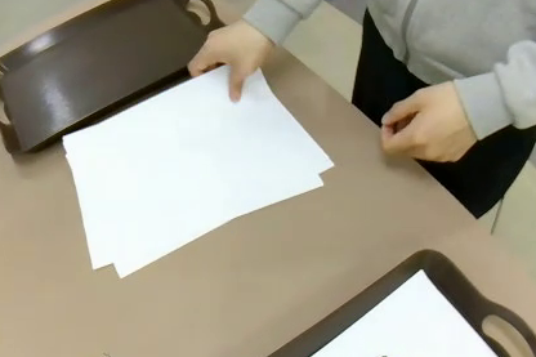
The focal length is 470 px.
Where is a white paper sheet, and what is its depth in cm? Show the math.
Position in the image: (191, 159)
Opposite edges: (82, 212), (292, 116)
Size in the image = √((292 - 82)² + (212 - 116)²) = 231 px
Real size ≈ 30.9 cm
Distance = focal length × real size / size in the image = 470 × 30.9 / 231 = 62.9 cm
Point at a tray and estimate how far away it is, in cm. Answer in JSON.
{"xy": [121, 52], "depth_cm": 73.0}
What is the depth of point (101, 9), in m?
0.786
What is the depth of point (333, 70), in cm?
195.9
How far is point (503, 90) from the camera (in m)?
0.432
